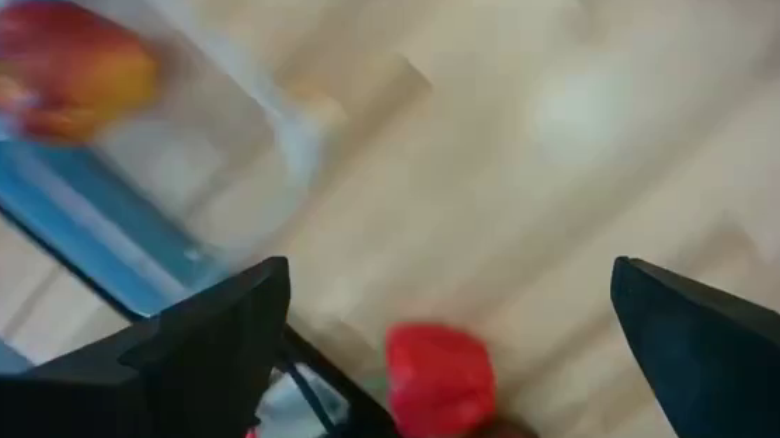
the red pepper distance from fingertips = 0.204 m
